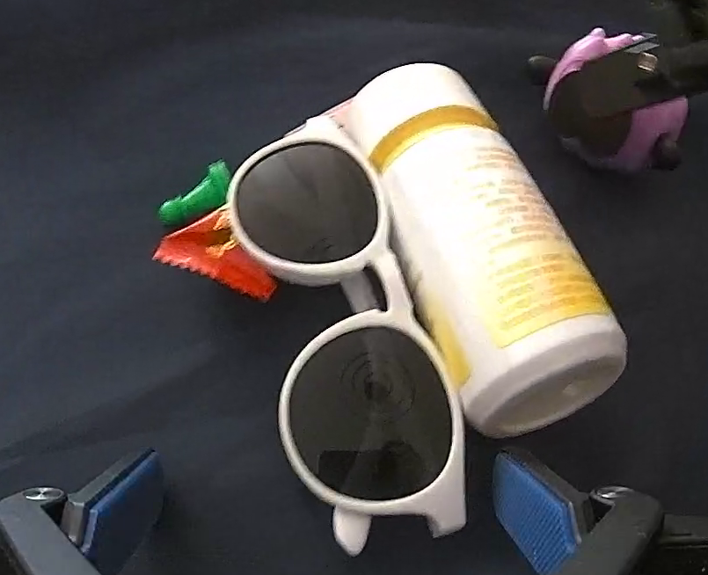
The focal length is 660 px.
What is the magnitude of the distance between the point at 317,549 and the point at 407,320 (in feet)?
0.197

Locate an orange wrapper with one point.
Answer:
[208, 260]

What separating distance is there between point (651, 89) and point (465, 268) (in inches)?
2.62

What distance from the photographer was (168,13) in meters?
0.251

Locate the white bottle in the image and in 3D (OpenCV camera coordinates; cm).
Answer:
(499,251), at (3.5, -0.9, 15.5)

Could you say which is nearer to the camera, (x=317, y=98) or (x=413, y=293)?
(x=413, y=293)

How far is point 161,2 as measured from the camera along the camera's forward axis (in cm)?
25.0

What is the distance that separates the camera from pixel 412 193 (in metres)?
0.172

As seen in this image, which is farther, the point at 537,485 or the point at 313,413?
the point at 313,413

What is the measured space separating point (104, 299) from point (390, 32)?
0.509 ft

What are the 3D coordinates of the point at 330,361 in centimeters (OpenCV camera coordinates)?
(-0.6, 1.8, 15.8)

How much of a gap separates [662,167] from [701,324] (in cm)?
5.9

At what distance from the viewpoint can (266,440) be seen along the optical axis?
0.541ft

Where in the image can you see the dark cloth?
[1,137]

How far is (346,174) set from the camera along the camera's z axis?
0.601 feet

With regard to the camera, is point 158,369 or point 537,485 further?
point 158,369

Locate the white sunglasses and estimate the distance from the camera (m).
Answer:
(368, 410), 0.154 m

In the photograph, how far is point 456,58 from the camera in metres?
0.248

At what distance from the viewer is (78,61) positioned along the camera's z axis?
0.240 m

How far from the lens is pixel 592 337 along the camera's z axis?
0.473 feet

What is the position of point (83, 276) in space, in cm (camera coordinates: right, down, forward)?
(-8.3, -0.4, 19.1)
